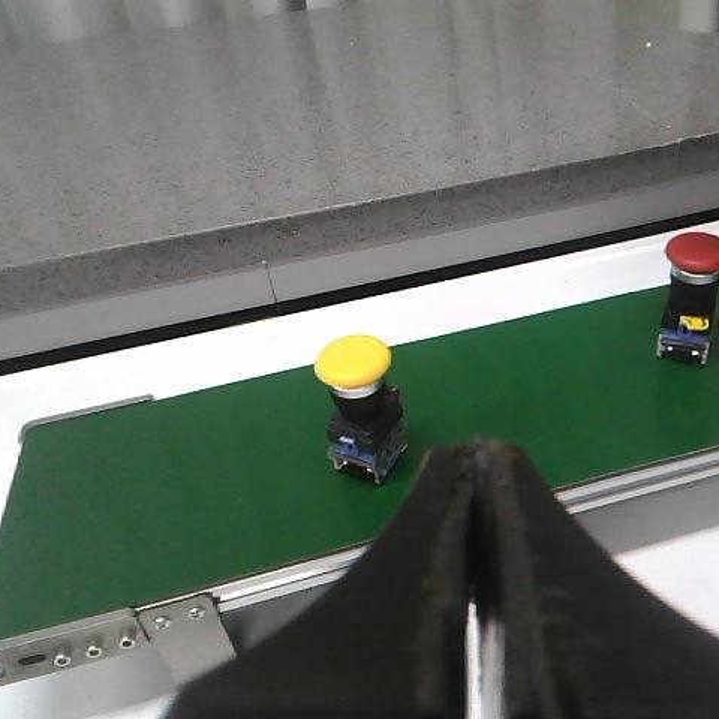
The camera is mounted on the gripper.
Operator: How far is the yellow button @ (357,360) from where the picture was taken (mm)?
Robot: 359 millimeters
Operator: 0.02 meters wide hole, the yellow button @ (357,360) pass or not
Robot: no
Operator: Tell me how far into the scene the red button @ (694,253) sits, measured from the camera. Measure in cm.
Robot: 42.2 centimeters
